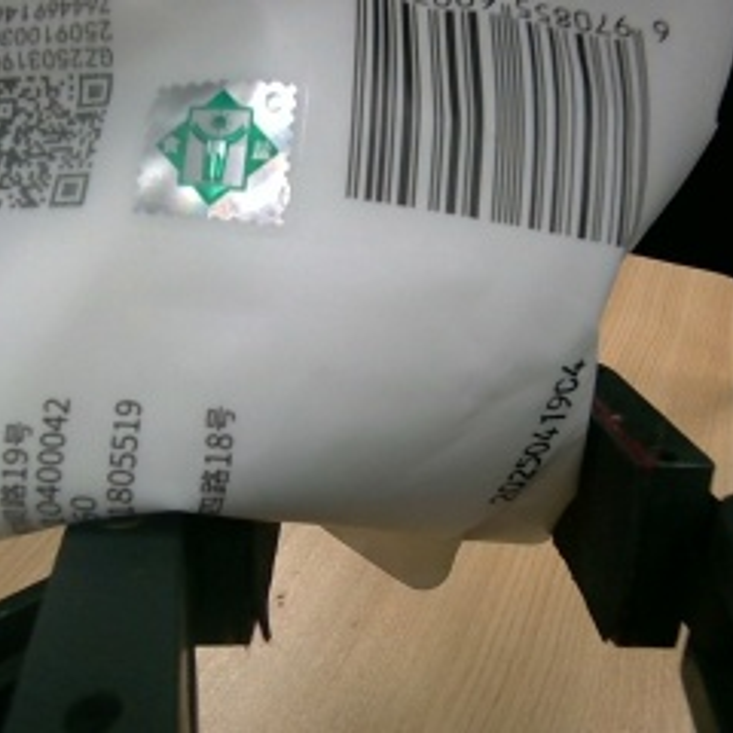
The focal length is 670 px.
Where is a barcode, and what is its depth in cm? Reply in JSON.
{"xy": [499, 99], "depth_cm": 6.6}
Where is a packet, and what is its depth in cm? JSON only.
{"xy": [172, 255], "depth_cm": 6.3}
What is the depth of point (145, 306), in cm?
6.3
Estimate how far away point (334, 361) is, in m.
0.06
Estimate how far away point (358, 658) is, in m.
0.18
